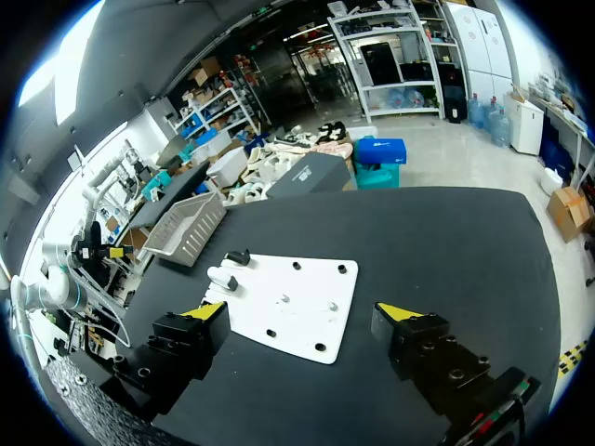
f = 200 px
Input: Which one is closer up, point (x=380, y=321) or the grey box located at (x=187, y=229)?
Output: Closer: point (x=380, y=321)
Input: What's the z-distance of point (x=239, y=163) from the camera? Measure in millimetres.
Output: 1791 mm, roughly.
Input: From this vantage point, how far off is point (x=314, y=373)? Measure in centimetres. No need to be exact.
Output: Maybe 21 cm.
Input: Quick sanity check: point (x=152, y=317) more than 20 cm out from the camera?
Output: yes
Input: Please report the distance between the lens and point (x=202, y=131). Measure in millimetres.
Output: I'd estimate 3687 mm.
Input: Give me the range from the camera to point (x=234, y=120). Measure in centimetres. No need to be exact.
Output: 319 cm or so.
